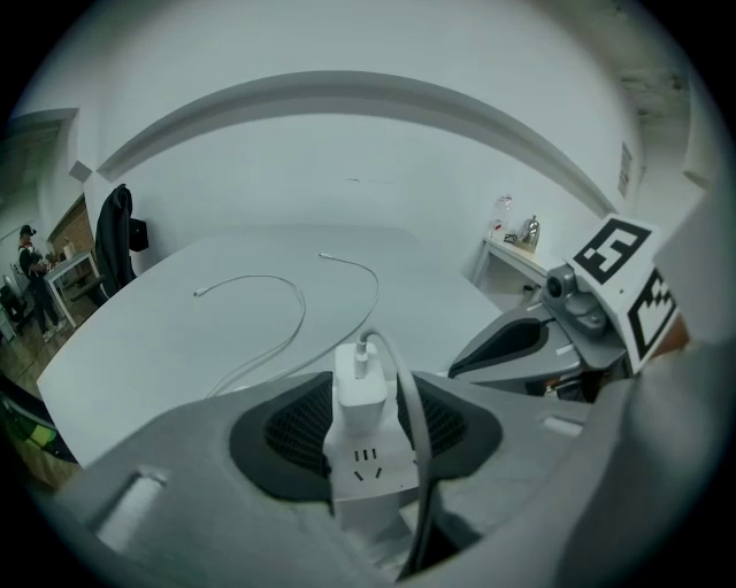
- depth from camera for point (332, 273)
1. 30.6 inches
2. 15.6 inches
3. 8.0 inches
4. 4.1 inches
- 2.
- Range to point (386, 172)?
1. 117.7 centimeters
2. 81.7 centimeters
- 2.
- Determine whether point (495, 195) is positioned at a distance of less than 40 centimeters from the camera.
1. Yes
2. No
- 2.
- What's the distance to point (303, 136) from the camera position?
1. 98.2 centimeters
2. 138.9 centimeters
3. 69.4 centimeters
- 3.
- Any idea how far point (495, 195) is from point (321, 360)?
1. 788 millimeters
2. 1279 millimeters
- 2.
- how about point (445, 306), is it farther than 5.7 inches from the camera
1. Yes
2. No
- 1.
